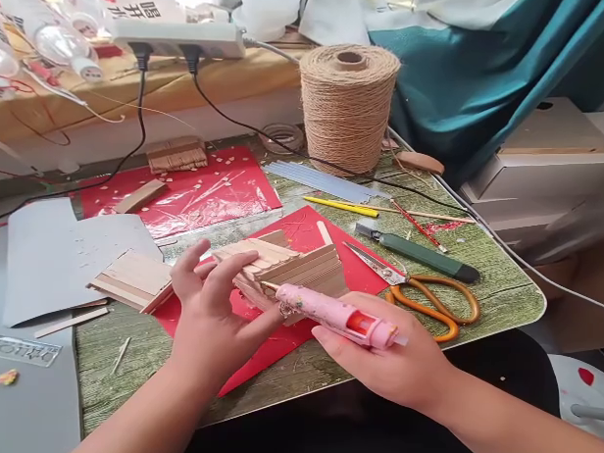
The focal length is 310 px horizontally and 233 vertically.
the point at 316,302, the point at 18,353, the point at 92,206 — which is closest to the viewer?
the point at 316,302

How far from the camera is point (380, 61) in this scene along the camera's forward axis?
42.4cm

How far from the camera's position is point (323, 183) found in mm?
538

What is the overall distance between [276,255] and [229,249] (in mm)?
66

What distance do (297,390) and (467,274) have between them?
0.940 ft

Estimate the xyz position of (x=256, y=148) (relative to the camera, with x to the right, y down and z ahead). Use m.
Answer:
(-0.081, -0.186, 0.614)

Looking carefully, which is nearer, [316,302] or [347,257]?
[316,302]

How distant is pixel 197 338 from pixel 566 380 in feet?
3.788

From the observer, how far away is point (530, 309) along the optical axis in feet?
1.179

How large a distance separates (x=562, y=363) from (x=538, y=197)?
0.727m

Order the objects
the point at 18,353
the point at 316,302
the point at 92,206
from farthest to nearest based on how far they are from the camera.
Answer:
the point at 92,206
the point at 18,353
the point at 316,302

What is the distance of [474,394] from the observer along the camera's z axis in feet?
0.681

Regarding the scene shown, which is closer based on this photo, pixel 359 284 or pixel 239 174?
pixel 359 284

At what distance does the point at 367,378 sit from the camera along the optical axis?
0.684ft

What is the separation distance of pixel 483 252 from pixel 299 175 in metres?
0.336

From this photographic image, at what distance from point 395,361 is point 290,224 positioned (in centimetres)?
32.0

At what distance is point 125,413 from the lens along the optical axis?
9.83 inches

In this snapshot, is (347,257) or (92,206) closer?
(347,257)

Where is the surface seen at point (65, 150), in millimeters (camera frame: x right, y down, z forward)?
(-412, -170, 613)

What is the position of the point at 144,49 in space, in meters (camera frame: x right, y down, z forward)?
(-0.206, -0.306, 0.482)

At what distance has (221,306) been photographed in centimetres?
27.0

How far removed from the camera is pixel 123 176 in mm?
588

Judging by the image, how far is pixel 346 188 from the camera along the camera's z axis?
52.6 cm
